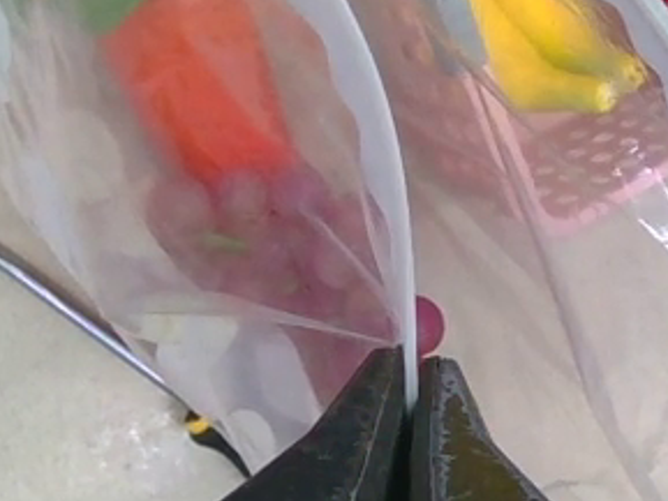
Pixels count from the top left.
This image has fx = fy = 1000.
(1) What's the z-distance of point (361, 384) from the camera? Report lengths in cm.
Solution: 12.6 cm
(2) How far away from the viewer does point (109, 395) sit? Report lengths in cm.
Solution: 36.3 cm
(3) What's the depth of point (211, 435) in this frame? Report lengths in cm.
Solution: 36.8 cm
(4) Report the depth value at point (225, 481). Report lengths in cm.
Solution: 38.3 cm
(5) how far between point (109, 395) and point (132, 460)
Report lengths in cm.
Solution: 2.6 cm
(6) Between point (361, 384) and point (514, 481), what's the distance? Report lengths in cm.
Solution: 3.5 cm
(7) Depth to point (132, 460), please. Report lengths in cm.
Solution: 36.9 cm
